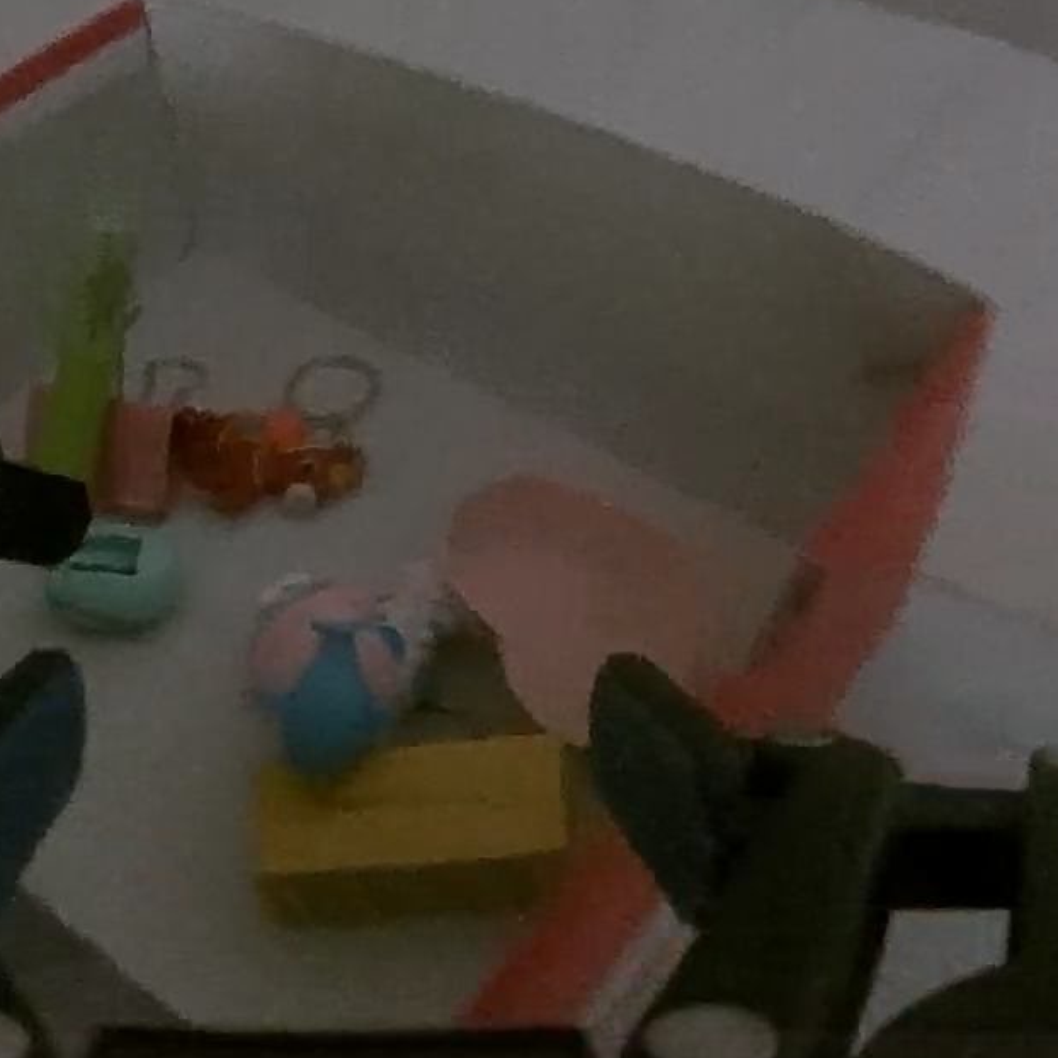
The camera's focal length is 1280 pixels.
**Estimate the real-world distance between the pink bowl at x=572, y=585 and the little toy at x=335, y=662. Answer in a sentence.**
Taking depth into account, the pink bowl at x=572, y=585 and the little toy at x=335, y=662 are 6.3 cm apart.

**In this picture, how far from the camera is the little toy at x=335, y=662? Answer in a sentence.**
The depth of the little toy at x=335, y=662 is 27.0 cm.

**Give me the longest visible dimension of the yellow block. Answer in a sentence.**
The longest measurement of the yellow block is around 6.7 cm.

